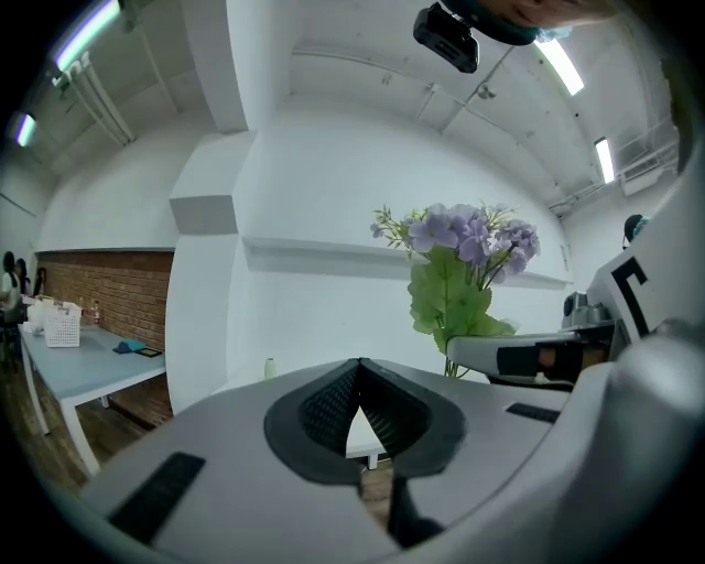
1. Identify whichever of point (371, 411) and the flowers at (463, 255) lies farther from the camera.
the flowers at (463, 255)
2. Identify whichever of point (429, 307) and point (486, 368) lies farther from the camera.
point (429, 307)
3. Identify whichever of point (467, 294) and point (387, 170) lies farther from the camera.
point (387, 170)
4. Identify whichever of point (353, 382) and point (329, 357) lies farther from the camera.
point (329, 357)
5. How much distance lies between point (429, 307) and the flowers at (463, 255), point to point?
5.9 centimetres
